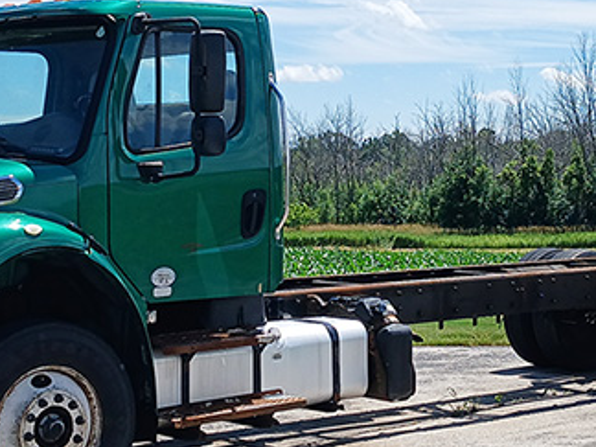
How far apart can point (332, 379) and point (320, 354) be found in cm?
22

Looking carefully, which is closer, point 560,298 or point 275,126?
point 275,126

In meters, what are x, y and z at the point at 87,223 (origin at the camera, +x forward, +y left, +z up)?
(7.84, 1.27, 0.00)

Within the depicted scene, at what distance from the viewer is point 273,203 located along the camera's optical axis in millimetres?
8789

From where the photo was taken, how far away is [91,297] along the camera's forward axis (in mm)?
8074

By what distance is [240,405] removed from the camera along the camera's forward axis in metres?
8.60

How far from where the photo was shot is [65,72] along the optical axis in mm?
8141

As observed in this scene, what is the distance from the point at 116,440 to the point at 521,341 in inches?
284

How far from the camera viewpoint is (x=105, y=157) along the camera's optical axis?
792 cm

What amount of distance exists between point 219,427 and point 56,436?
351 centimetres

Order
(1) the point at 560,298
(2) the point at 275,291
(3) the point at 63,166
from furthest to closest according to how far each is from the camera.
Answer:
(1) the point at 560,298
(2) the point at 275,291
(3) the point at 63,166

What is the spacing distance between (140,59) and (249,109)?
899mm

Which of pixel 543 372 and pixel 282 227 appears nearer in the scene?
pixel 282 227

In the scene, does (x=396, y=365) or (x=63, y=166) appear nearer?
(x=63, y=166)

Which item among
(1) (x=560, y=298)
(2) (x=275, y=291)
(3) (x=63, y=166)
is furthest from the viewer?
(1) (x=560, y=298)

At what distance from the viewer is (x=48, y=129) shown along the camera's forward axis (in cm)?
803

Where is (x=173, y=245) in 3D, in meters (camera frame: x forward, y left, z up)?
(8.29, 0.79, -0.14)

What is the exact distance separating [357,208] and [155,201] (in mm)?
71199

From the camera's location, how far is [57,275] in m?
7.94

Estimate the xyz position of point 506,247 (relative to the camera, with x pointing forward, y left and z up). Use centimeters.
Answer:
(5298, -850, -97)

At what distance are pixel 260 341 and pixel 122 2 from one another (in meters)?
2.41

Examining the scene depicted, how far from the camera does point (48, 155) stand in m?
7.92

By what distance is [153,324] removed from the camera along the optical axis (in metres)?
8.62
